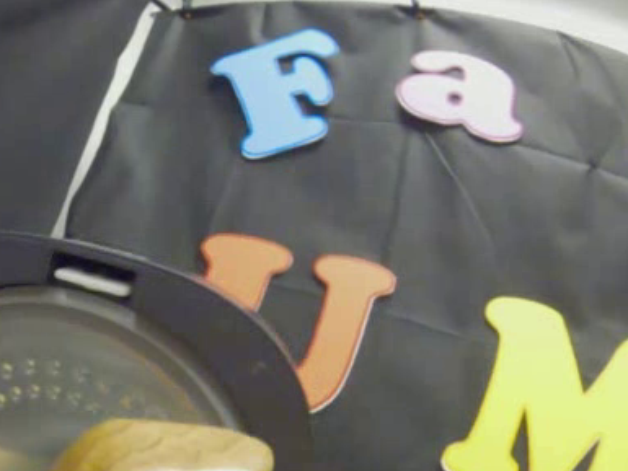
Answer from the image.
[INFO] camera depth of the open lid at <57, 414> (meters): 0.20
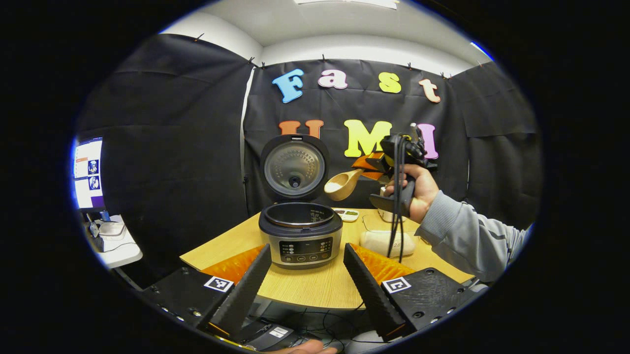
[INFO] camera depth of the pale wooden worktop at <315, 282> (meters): 0.30
